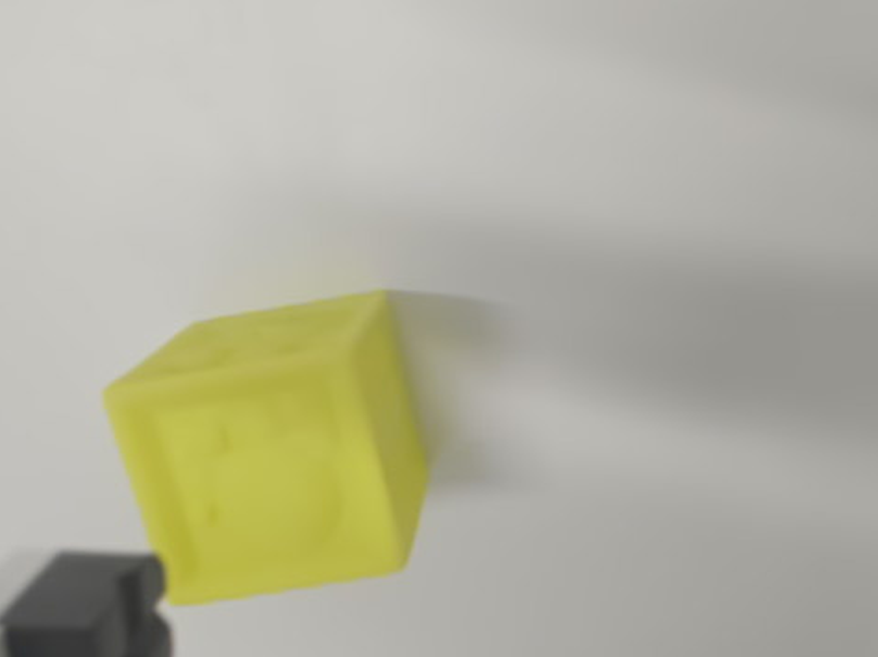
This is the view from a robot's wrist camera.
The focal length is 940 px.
Prompt: Width of the yellow cube at (267, 432) please.
a. 35 mm
b. 133 mm
c. 69 mm
Response: c

Prompt: What's the camera's distance to the yellow cube at (267, 432)?
a. 200 mm
b. 107 mm
Response: a

